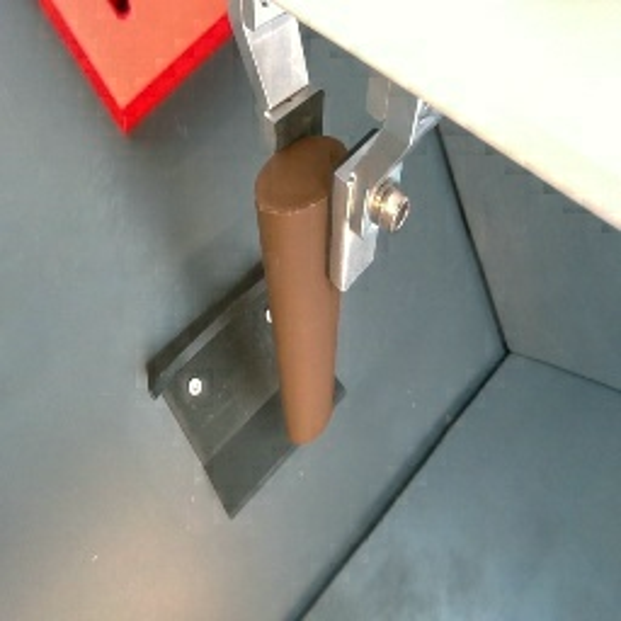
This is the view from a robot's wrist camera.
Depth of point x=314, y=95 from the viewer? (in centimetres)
It's about 13.8 centimetres away.
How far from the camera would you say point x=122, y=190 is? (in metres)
Its depth is about 0.280 metres.
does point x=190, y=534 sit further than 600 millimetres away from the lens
No
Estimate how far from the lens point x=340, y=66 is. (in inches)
13.7 inches.
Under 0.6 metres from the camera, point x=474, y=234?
Yes
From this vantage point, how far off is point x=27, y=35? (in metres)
Somewhere near 0.253 metres.
